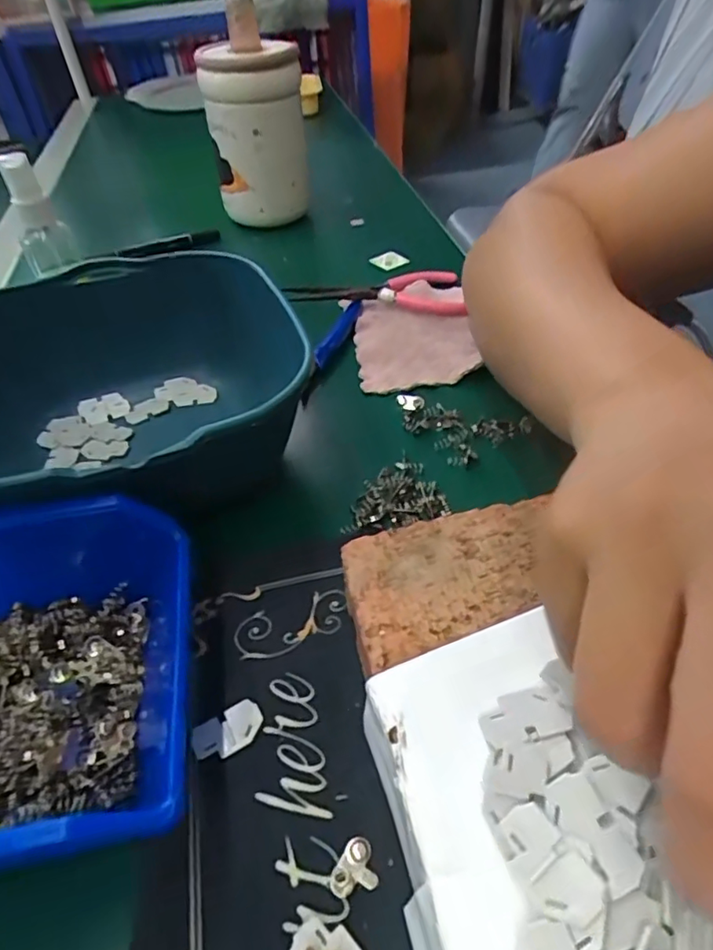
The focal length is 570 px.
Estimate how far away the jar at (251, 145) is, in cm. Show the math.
Edge pixels: (262, 39), (283, 226)
Physical size ≈ 17.4 cm
Size in pixels = √((283 - 262)² + (226 - 39)²) = 188 px
Depth = focal length × physical size / size in pixels = 570 × 17.4 / 188 = 52.8 cm
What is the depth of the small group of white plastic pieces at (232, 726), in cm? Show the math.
Edge pixels: (194, 754), (262, 714)
Physical size ≈ 2.9 cm
Size in pixels = √((262 - 194)² + (754 - 714)²) = 79 px
Depth = focal length × physical size / size in pixels = 570 × 2.9 / 79 = 20.9 cm
